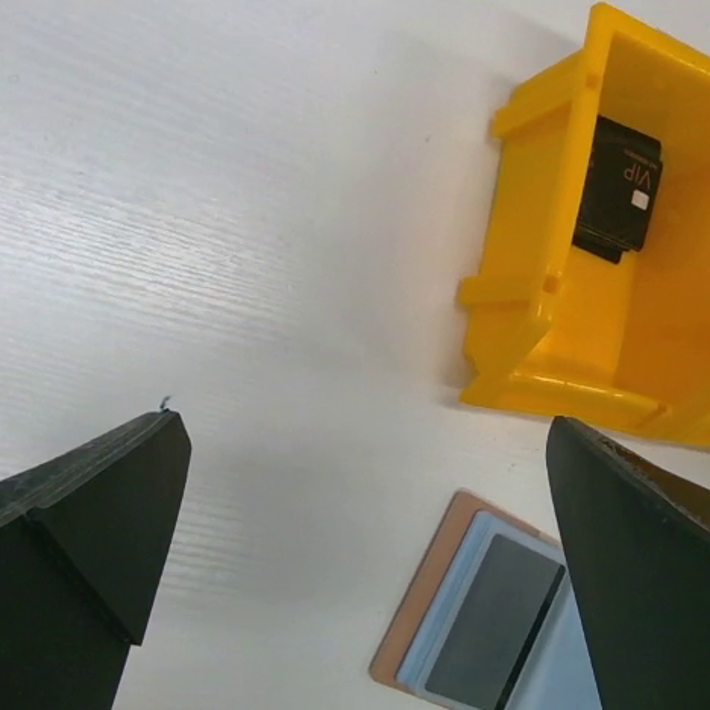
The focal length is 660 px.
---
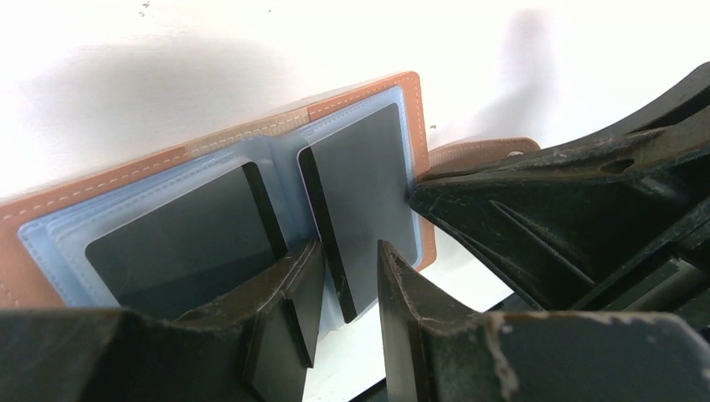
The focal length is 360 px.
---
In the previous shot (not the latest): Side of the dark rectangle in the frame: right.
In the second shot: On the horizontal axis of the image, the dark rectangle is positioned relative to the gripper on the left.
